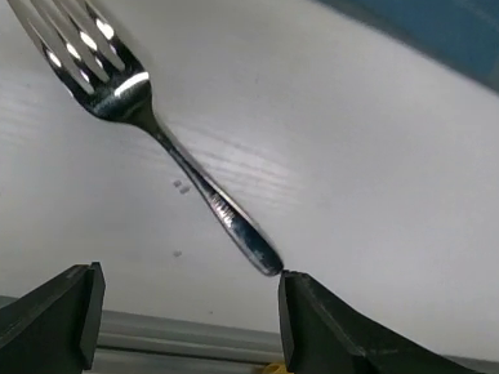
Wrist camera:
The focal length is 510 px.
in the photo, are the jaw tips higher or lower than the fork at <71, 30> Lower.
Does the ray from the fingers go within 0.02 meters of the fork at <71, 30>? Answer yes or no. No.
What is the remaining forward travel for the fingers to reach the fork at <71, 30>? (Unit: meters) ~0.083 meters.
